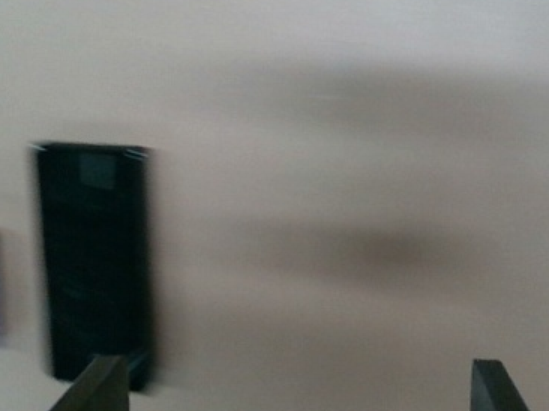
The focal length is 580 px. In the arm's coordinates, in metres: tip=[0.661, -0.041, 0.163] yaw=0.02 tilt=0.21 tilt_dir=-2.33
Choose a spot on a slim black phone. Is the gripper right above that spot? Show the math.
Slim black phone: at (95, 257)
Where the gripper would land: (364, 190)
Offset right in the picture ≈ -0.164 m
Offset up in the picture ≈ -0.044 m
Picture right, in the arm's axes = (cos(yaw), sin(yaw)) = (cos(0.02), sin(0.02)) = (1.000, 0.020)
Picture up, in the arm's axes = (-sin(yaw), cos(yaw)) = (-0.020, 1.000)
Move = offset right × picture right + offset up × picture up = -0.164 × (1.000, 0.020) + (-0.044) × (-0.020, 1.000) = (-0.163, -0.047) m
Goal = tip + move = (0.661, -0.041) + (-0.163, -0.047) = (0.498, -0.088) m
Length of the move = √((-0.163)² + (-0.047)²) = 0.170 m
Lined up (within 0.02 m)? 0.170 ≥ 0.02, so no
